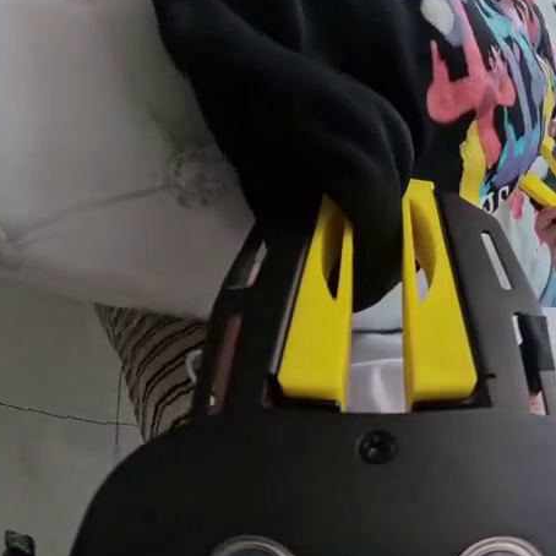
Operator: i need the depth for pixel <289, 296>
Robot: 8.3 cm.
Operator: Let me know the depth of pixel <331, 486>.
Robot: 5.2 cm.
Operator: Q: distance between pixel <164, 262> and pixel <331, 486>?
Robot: 13.4 cm.
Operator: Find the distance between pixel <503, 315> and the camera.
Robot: 6.8 cm.
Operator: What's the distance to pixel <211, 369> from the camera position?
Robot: 7.7 cm.
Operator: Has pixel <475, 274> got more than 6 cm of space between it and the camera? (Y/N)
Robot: Y.
